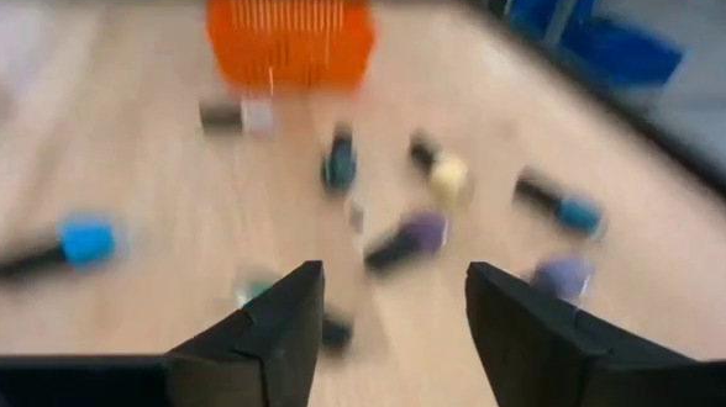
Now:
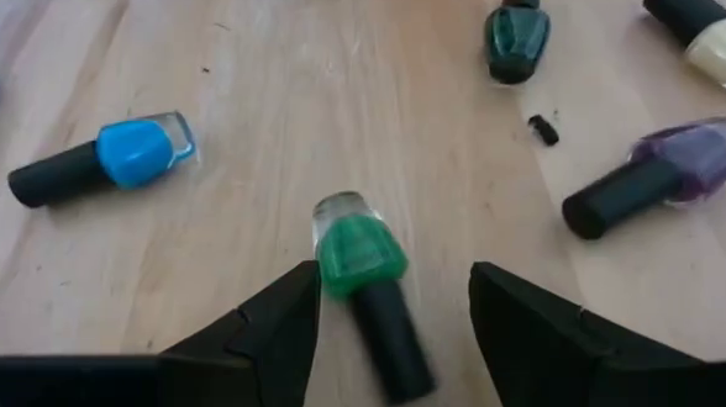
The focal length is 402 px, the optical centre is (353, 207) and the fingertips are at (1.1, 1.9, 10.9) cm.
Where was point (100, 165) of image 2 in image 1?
[59, 244]
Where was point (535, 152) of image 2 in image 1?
[351, 237]
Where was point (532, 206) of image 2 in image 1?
[350, 268]
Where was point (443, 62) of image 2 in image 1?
[297, 184]
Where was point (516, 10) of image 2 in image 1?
[337, 155]
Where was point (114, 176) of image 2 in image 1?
[67, 253]
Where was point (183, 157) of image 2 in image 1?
[119, 243]
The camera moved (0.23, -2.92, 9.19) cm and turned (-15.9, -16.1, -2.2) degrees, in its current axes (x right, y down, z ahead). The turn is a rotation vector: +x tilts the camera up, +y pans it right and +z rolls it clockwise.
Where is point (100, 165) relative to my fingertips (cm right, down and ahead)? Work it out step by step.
In image 1: (59, 244)
Lens distortion: small
With the camera's turn undone = (59, 244) rotated by (15.9, 16.1, 2.2) degrees = (204, 126)
Parallax in x = 204 - 100 = 104 px
Pixels from centre = 204 - 353 = -149 px
Depth = (focal length · move right - pixels from centre · move ahead) / parallax = (402 · 0.23 - (-149) · 9.19) / 104 = (92.46 - (-1369.31)) / 104 = 1461.77 / 104 = 14.1 cm
Right of the camera = (x - centre x) · depth / focal length = (100 - 353) · 14.1 / 402 = -8.9 cm
Down from the camera = (y - centre y) · depth / focal length = (165 - 207) · 14.1 / 402 = -1.5 cm
From the fingertips = (right, down, depth) - fingertips = (-8.9, -1.5, 14.1) - (1.1, 1.9, 10.9) = (-10.0, -3.4, 3.2) cm
Between the fingers? no
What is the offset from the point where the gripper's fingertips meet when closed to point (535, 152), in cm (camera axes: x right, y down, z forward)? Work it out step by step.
In image 1: (351, 237)
Lens distortion: small
With the camera's turn undone = (351, 237) rotated by (15.9, 16.1, 2.2) degrees = (470, 125)
Parallax in x = 470 - 535 = -65 px
Pixels from centre = 470 - 353 = 117 px
Depth = (focal length · move right - pixels from centre · move ahead) / parallax = (402 · 0.23 - 117 · 9.19) / (-65) = (92.46 - 1075.23) / (-65) = -982.77 / (-65) = 15.1 cm
Right of the camera = (x - centre x) · depth / focal length = (535 - 353) · 15.1 / 402 = 6.8 cm
Down from the camera = (y - centre y) · depth / focal length = (152 - 207) · 15.1 / 402 = -2.1 cm
From the fingertips = (right, down, depth) - fingertips = (6.8, -2.1, 15.1) - (1.1, 1.9, 10.9) = (5.7, -4.0, 4.2) cm
Between the fingers? no
